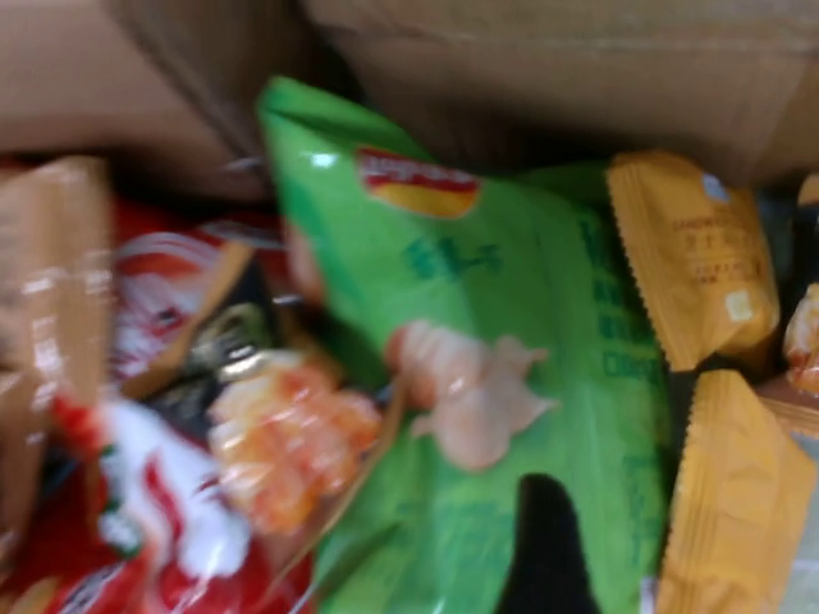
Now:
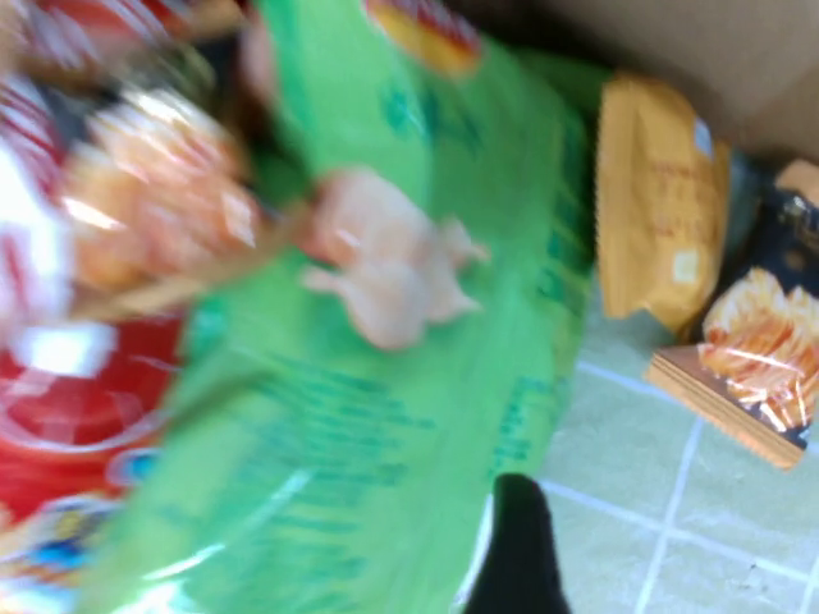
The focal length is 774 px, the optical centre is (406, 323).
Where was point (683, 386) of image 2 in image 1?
[786, 416]
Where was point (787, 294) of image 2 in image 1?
out of view
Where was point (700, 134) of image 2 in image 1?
[710, 185]
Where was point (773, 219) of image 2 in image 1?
[812, 233]
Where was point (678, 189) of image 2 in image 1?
[706, 240]
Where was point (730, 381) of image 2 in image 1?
out of view
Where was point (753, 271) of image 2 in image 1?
[810, 288]
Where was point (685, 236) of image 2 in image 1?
[728, 278]
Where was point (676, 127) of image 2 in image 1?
[683, 187]
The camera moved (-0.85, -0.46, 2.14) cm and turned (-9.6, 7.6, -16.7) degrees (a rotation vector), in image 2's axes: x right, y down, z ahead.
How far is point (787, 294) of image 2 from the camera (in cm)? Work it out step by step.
Same point in image 1: out of view, so can't triangulate
Depth by eye ≈ 25.9 cm
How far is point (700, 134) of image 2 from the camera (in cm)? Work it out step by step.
Same point in image 1: (710, 185)
Lens distortion: small
Without the rotation = (710, 185) rotated by (9.6, -7.6, 16.7) degrees = (651, 137)
Disparity in x = 651 − 700 = -49 px
Pixels from centre = 651 − 406 = 245 px
Depth = (focal length × move right − pixels from centre × move ahead) ÷ disparity = (774 × (-0.85) − 245 × 2.14) ÷ (-49) = (-657.9 − 524.3) ÷ (-49) = -1182.2 ÷ (-49) = 24.1 cm
